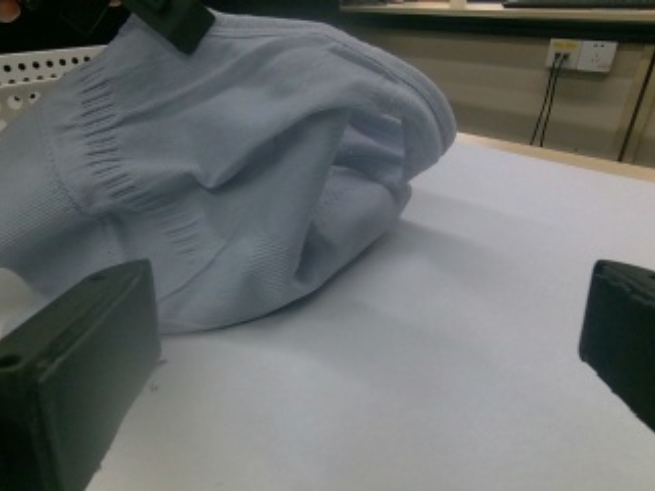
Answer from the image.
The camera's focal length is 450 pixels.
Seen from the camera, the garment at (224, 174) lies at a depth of 211 mm.
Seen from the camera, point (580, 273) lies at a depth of 258 mm.
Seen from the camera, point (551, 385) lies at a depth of 187 mm.
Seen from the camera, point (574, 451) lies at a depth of 161 mm.
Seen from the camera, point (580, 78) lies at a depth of 1272 mm.
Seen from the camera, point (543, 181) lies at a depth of 376 mm.
